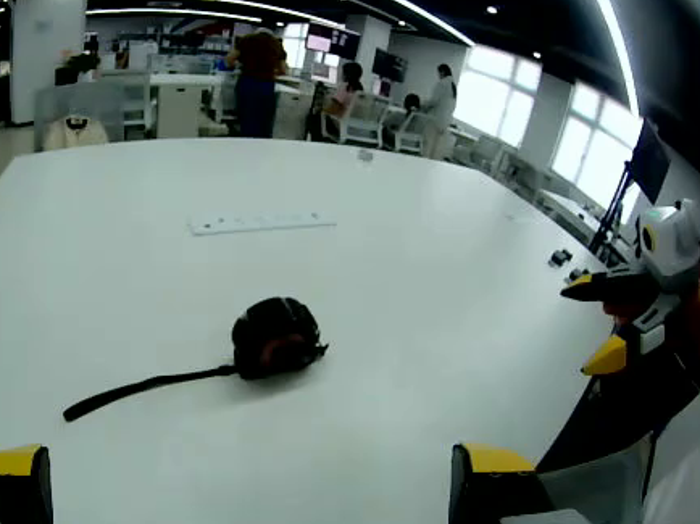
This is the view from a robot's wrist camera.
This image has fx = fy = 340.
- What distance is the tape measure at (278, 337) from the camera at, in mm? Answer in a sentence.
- Looking through the camera, the tape measure at (278, 337) is about 312 millimeters away.
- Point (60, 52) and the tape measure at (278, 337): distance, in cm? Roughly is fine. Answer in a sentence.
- The segment joining point (60, 52) and the tape measure at (278, 337) has a length of 572 centimeters.
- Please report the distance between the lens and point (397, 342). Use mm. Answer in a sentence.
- Seen from the camera, point (397, 342) lies at a depth of 455 millimeters.
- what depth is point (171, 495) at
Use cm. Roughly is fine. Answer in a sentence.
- Along the camera's viewing axis, point (171, 495) is 20 centimeters out.
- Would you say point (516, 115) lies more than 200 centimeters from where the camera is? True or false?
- true
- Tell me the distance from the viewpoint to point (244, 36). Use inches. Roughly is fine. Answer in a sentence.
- The distance from the camera to point (244, 36) is 96 inches.
